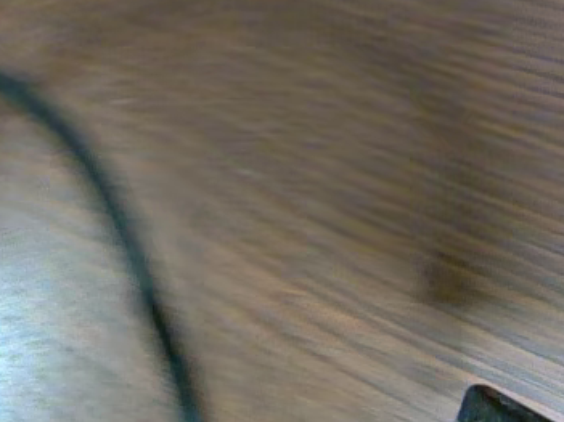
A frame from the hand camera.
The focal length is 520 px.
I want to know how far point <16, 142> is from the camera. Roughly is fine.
6 inches
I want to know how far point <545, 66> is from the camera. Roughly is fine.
5 inches
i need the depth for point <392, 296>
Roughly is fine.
5 inches
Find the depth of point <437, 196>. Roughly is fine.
5 inches
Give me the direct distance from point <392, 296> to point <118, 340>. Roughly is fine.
3 inches
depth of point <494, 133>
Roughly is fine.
5 inches
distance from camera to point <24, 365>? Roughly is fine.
6 inches
